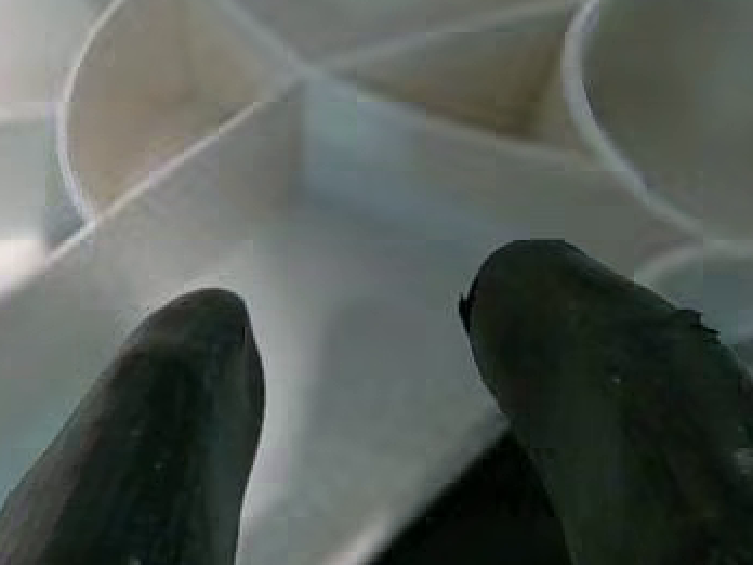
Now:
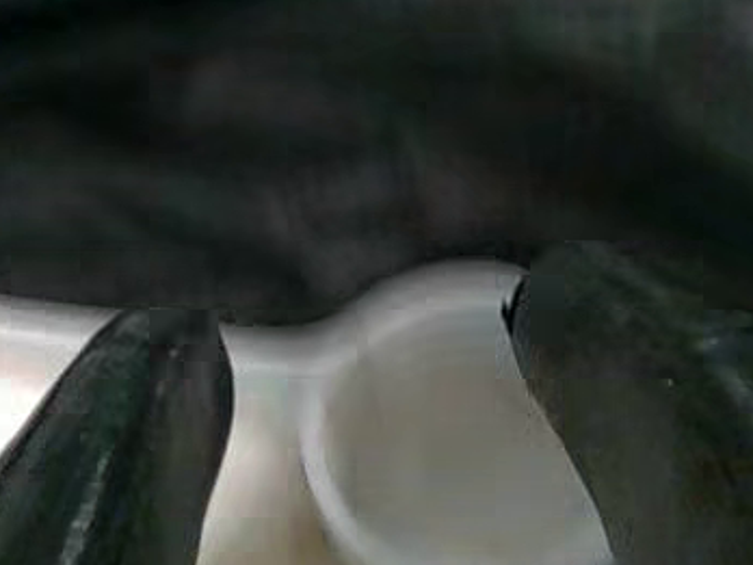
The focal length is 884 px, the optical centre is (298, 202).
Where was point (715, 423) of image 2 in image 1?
on the gripper
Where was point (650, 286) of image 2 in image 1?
on the gripper
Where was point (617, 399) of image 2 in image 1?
on the gripper
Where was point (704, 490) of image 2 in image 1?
on the gripper
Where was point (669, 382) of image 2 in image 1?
on the gripper
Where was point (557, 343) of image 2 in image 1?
on the gripper
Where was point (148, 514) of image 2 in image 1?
on the gripper
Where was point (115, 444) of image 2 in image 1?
on the gripper
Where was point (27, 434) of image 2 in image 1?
on the gripper
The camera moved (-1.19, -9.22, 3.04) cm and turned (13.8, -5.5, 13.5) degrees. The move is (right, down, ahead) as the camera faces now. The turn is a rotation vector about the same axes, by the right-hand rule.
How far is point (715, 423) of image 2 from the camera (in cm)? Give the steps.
Same point in image 1: it moves with the camera, so can't triangulate
Estimated depth ≈ 6.7 cm
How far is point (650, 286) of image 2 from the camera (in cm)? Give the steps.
Same point in image 1: it moves with the camera, so can't triangulate
Estimated depth ≈ 8.4 cm
